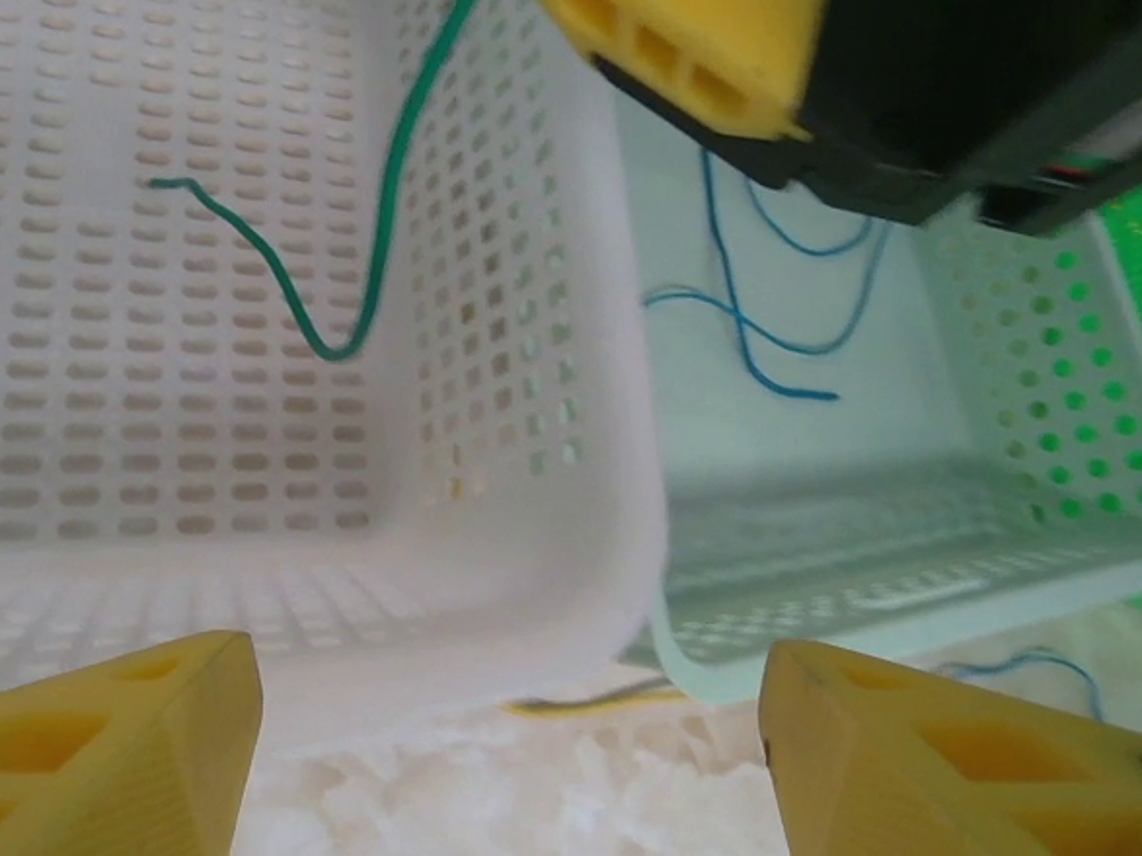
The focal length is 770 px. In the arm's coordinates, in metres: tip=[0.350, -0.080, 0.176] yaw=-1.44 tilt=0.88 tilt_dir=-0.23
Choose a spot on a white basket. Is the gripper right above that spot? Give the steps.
White basket: at (135, 466)
Where the gripper would land: (386, 672)
Error right in the picture ≈ -0.056 m
Error up in the picture ≈ 0.058 m
Picture right, in the arm's axes = (cos(yaw), sin(yaw)) = (cos(-1.44), sin(-1.44)) = (0.130, -0.991)
Picture up, in the arm's axes = (-sin(yaw), cos(yaw)) = (0.991, 0.130)
Move = error right × picture right + error up × picture up = -0.056 × (0.130, -0.991) + 0.058 × (0.991, 0.130) = (0.050, 0.063) m
Target = tip + move = (0.350, -0.080) + (0.050, 0.063) = (0.400, -0.017) m
Length of the move = √(0.050² + 0.063²) = 0.080 m
Lined up (within 0.02 m)? 0.080 ≥ 0.02, so no
